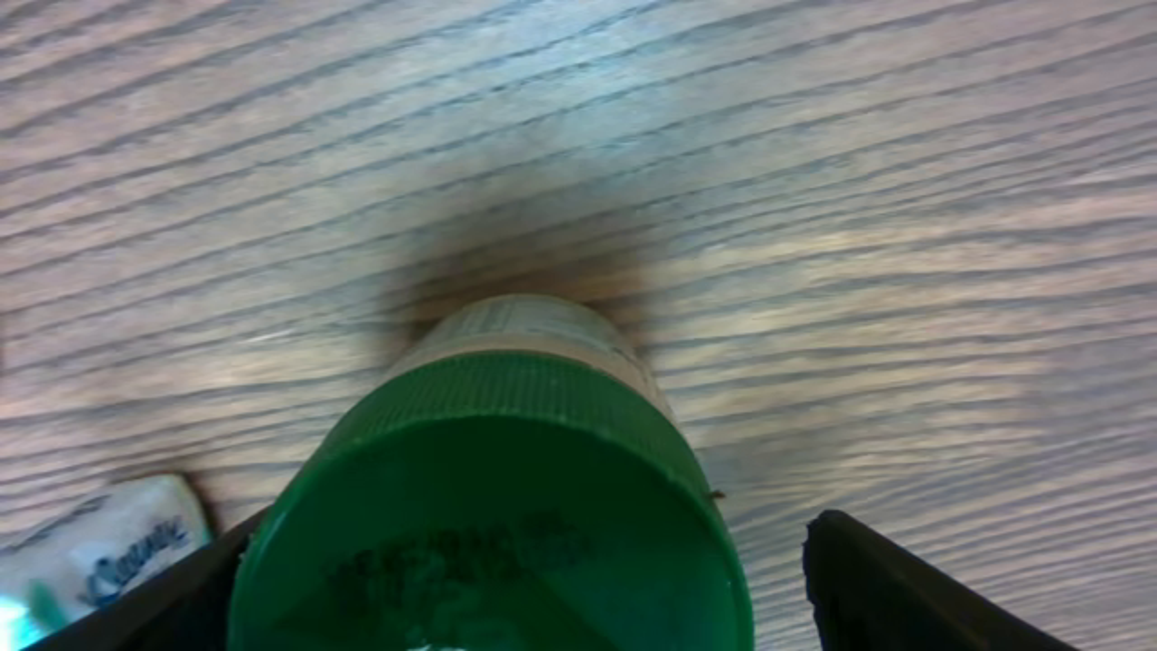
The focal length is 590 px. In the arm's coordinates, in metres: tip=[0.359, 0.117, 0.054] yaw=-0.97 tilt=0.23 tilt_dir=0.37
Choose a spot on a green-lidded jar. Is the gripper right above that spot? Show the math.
Green-lidded jar: pixel (496, 523)
Spot straight below the gripper: (561, 408)
Error right in the picture ≈ -0.009 m
Error up in the picture ≈ 0.020 m, ignoring height (the point only appears below the landing spot because of the viewpoint)
Picture right, in the arm's axes = (cos(yaw), sin(yaw)) = (cos(-0.97), sin(-0.97)) = (0.565, -0.825)
Picture up, in the arm's axes = (-sin(yaw), cos(yaw)) = (0.825, 0.565)
Move = error right × picture right + error up × picture up = -0.009 × (0.565, -0.825) + 0.020 × (0.825, 0.565) = (0.011, 0.019) m
Target = tip + move = (0.359, 0.117) + (0.011, 0.019) = (0.370, 0.136) m
Length of the move = √(0.011² + 0.019²) = 0.022 m
Lined up (within 0.02 m)? 0.022 ≥ 0.02, so no
